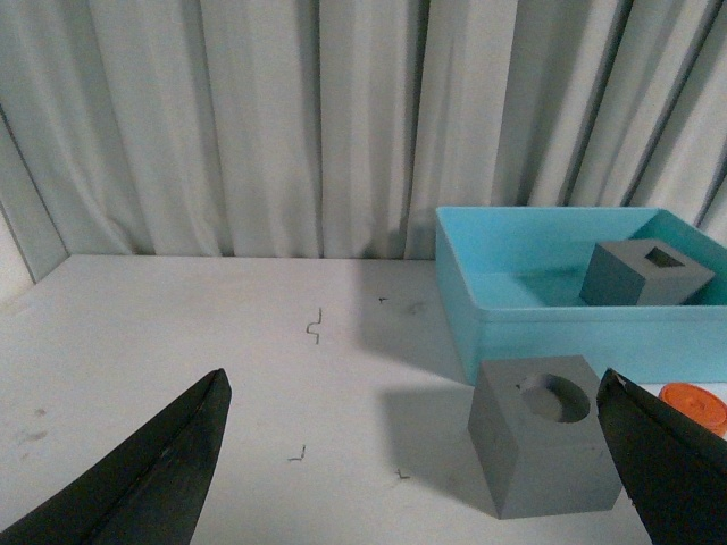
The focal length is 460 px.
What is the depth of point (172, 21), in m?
0.500
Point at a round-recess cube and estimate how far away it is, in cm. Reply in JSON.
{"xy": [546, 449], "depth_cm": 30.0}
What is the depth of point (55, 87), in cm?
54.2
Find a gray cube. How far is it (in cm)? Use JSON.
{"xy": [648, 273], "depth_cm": 49.3}
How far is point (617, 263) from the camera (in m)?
0.522
